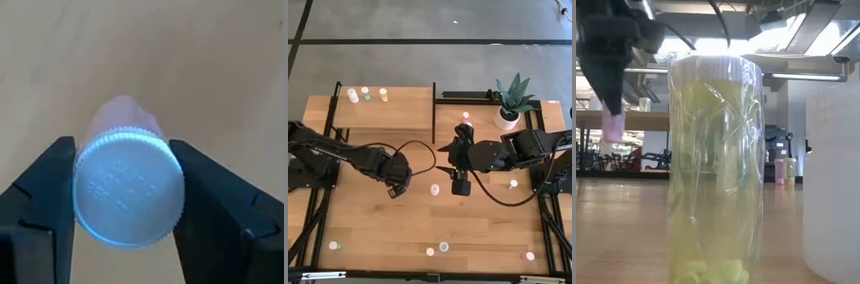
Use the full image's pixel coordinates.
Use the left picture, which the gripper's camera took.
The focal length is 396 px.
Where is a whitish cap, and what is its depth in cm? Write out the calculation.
Position in the image: (123, 189)
Edges: (128, 127), (128, 247)
Apparent size = 247 - 127 = 120 px
Physical size: about 2.7 cm
Depth = focal length * physical size / apparent size = 396 * 2.7 / 120 = 8.9 cm
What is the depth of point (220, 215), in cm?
6.6
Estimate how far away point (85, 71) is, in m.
0.214
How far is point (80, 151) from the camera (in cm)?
9.3
